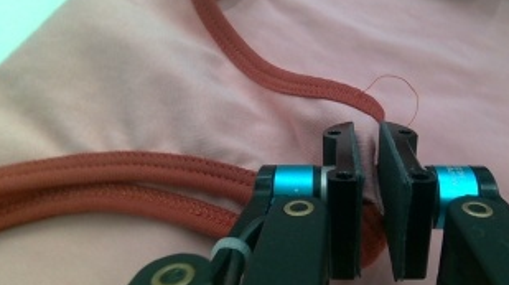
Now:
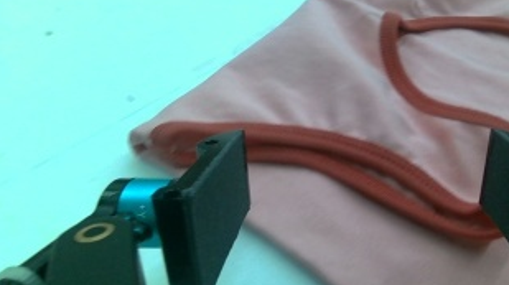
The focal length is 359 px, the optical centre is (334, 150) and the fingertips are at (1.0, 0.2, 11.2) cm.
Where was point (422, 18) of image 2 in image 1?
out of view
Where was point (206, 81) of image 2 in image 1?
out of view
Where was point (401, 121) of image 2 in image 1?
[234, 108]
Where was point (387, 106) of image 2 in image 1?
[210, 94]
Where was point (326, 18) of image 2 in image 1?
out of view
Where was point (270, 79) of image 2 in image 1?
[30, 80]
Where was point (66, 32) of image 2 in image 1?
out of view
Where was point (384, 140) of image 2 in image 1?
[204, 148]
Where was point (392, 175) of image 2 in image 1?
[225, 194]
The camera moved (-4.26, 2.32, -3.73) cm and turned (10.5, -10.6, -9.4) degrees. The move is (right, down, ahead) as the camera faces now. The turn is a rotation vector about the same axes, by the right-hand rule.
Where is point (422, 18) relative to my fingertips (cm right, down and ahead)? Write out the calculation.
Same point in image 1: out of view, so can't triangulate
Depth ≈ 24.5 cm
Right of the camera = (x - centre x) * depth / focal length = (422 - 334) * 24.5 / 359 = 6.0 cm
Down from the camera = (y - centre y) * depth / focal length = (18 - 150) * 24.5 / 359 = -9.0 cm
Offset = (right, down, depth) - fingertips = (6.0, -9.0, 24.5) - (1.0, 0.2, 11.2) = (5.0, -9.2, 13.3) cm
Would the fingertips close on that exact spot? no
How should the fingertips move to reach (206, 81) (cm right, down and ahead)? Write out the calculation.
Same point in image 1: out of view, so can't triangulate
Depth ≈ 18.4 cm
Right of the camera = (x - centre x) * depth / focal length = (206 - 334) * 18.4 / 359 = -6.6 cm
Down from the camera = (y - centre y) * depth / focal length = (81 - 150) * 18.4 / 359 = -3.5 cm
Offset = (right, down, depth) - fingertips = (-6.6, -3.5, 18.4) - (1.0, 0.2, 11.2) = (-7.6, -3.7, 7.2) cm
Would the fingertips close on that exact spot? no
